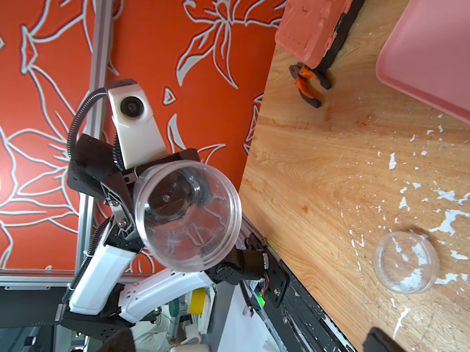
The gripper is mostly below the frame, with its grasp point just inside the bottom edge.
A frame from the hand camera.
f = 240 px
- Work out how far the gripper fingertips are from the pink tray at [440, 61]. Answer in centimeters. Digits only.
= 34.1
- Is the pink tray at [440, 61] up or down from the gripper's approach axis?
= up
